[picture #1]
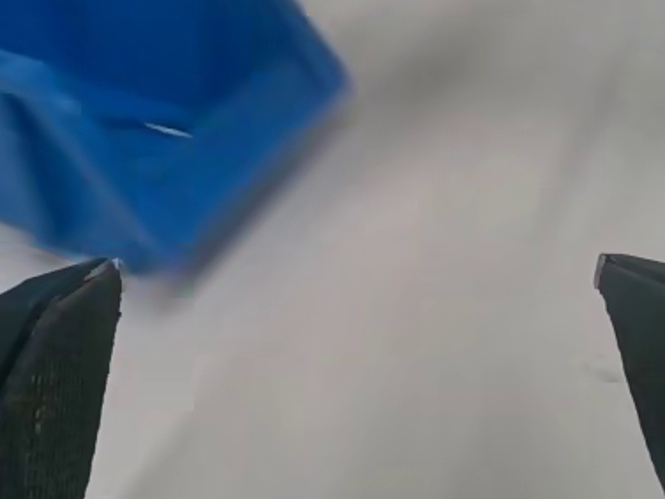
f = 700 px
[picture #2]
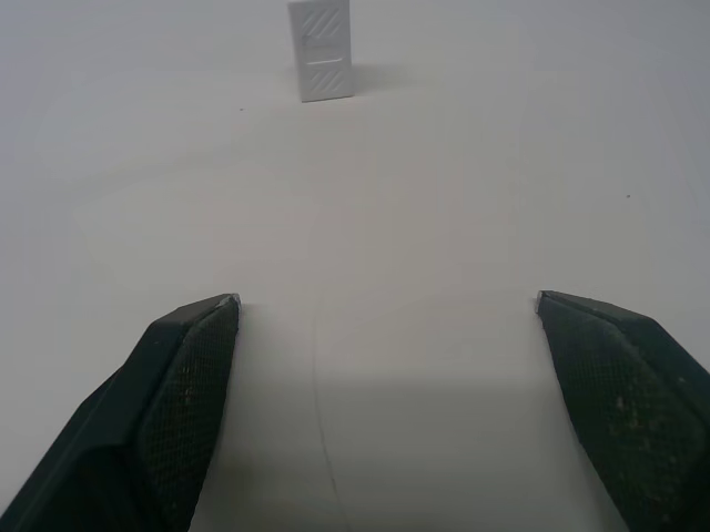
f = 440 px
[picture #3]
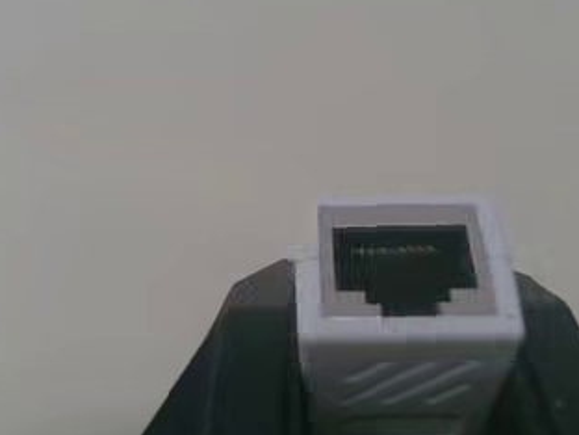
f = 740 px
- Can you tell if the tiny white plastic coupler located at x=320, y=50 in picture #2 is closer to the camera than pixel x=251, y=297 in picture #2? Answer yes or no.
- no
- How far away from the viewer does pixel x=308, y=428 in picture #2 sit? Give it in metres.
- ~0.09 meters
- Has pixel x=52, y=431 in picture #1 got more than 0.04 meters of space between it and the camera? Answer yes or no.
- yes
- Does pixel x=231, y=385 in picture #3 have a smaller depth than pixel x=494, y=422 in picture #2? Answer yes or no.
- yes
